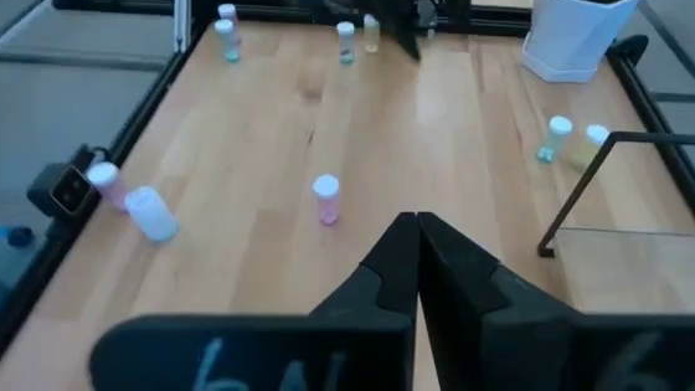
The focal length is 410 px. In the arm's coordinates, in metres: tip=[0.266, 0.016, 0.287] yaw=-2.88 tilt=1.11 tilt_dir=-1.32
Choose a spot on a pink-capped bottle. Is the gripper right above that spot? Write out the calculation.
Pink-capped bottle: pixel (327, 197)
Where the gripper would land: below the picture
Gap right in the picture ≈ -0.056 m
Gap up in the picture ≈ 0.202 m
Picture right, in the arm's axes = (cos(yaw), sin(yaw)) = (cos(-2.88), sin(-2.88)) = (-0.966, -0.259)
Picture up, in the arm's axes = (-sin(yaw), cos(yaw)) = (0.259, -0.966)
Move = gap right × picture right + gap up × picture up = -0.056 × (-0.966, -0.259) + 0.202 × (0.259, -0.966) = (0.106, -0.181) m
Target = tip + move = (0.266, 0.016) + (0.106, -0.181) = (0.372, -0.165) m
Length of the move = √(0.106² + (-0.181)²) = 0.210 m
Lined up (within 0.02 m)? 0.210 ≥ 0.02, so no
